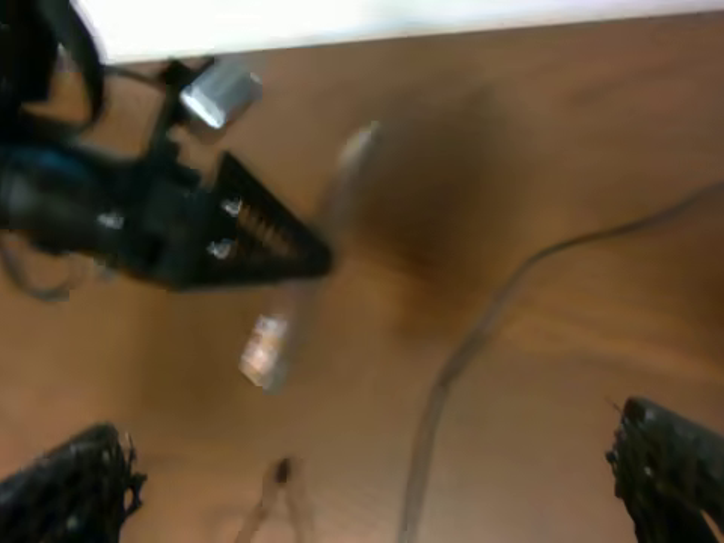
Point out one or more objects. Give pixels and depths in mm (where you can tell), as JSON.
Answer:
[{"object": "phone", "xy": [272, 347], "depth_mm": 268}, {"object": "cable", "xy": [468, 344]}]

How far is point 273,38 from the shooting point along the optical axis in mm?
670

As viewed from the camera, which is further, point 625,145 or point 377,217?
point 377,217

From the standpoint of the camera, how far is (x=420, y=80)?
545 millimetres

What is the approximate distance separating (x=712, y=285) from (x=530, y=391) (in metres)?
0.148

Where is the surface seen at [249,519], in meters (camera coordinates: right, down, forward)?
(-0.096, 0.212, 0.414)

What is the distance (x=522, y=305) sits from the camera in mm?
396

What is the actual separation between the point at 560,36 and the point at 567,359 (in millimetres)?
330

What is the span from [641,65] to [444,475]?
39.6cm

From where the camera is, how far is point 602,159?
42.0 centimetres

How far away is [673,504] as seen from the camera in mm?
80

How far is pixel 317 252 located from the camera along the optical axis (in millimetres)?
246

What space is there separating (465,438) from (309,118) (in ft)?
1.341

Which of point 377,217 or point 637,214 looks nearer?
point 637,214

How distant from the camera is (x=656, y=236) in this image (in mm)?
377

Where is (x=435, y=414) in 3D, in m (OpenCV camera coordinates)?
(0.058, 0.113, 0.388)

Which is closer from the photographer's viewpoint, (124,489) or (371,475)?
(124,489)

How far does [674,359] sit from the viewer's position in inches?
13.30
